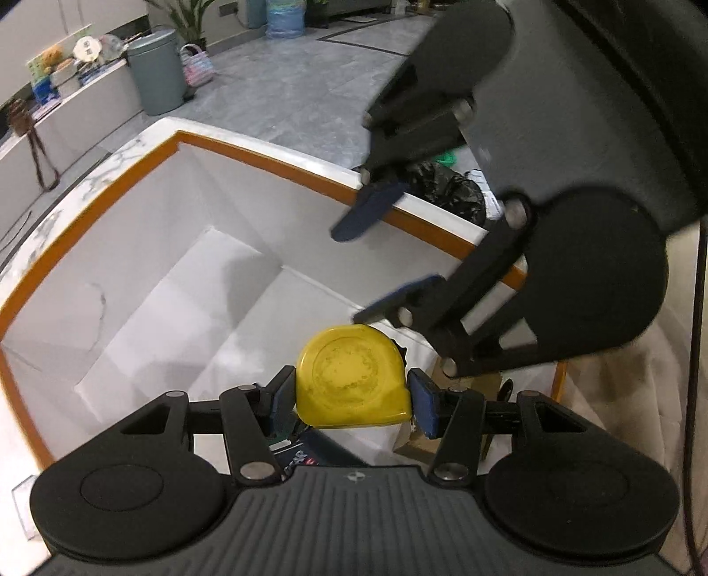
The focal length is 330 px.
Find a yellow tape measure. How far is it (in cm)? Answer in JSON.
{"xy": [354, 381], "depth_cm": 14.6}
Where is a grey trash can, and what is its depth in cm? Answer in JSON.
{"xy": [157, 75], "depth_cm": 104.6}
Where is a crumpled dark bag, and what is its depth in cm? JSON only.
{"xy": [447, 191], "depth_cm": 63.1}
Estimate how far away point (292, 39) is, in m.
1.79
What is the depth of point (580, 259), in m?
0.07
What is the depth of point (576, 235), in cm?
7.0
